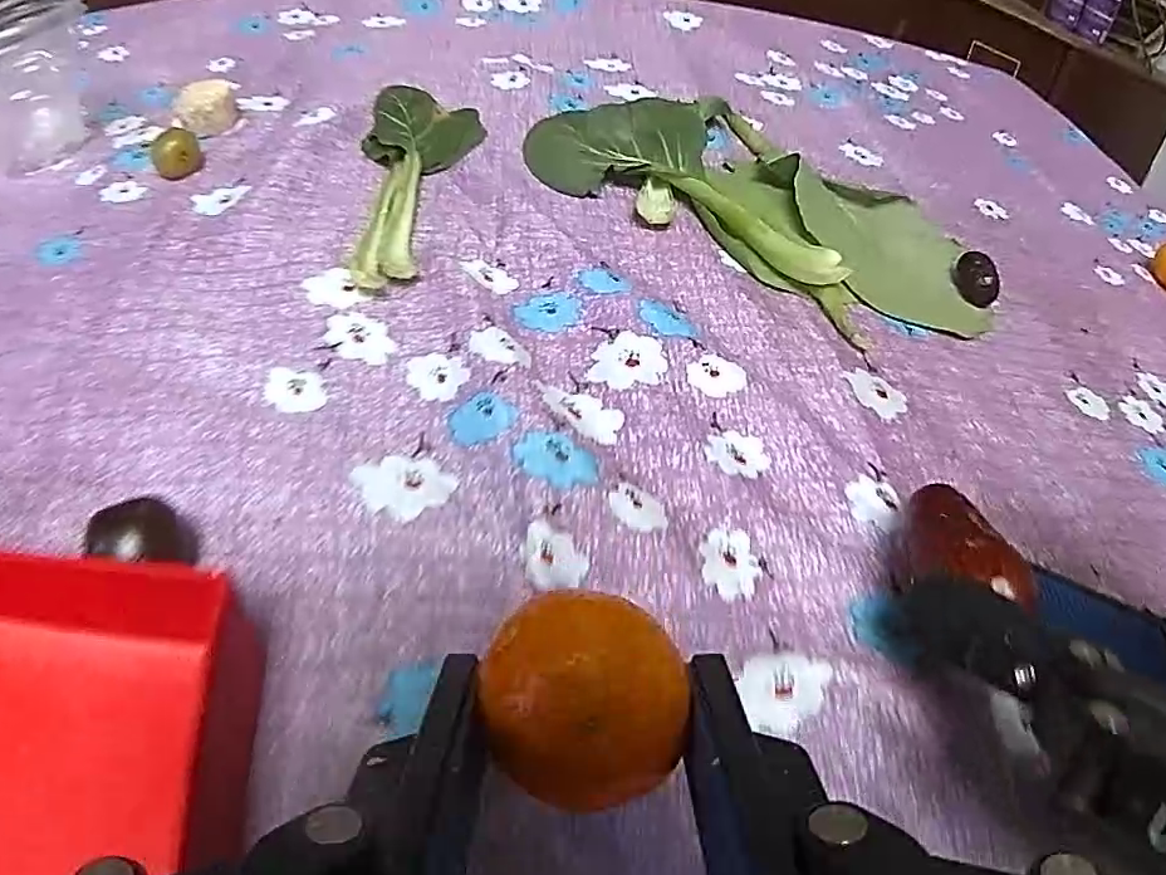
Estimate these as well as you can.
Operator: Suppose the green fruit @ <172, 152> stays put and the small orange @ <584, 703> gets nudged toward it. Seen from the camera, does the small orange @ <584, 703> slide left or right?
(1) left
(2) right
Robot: 1
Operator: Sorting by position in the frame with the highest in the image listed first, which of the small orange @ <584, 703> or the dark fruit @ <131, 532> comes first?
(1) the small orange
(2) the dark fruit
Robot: 2
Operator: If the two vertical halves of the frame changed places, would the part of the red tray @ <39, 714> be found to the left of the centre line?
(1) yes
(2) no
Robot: 2
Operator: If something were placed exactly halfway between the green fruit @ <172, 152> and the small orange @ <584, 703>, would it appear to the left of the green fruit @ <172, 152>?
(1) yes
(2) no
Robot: 2
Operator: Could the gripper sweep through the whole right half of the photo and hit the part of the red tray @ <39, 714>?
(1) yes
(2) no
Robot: 2
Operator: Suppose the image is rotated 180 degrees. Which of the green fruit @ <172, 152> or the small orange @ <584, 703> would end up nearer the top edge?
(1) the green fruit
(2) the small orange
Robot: 2
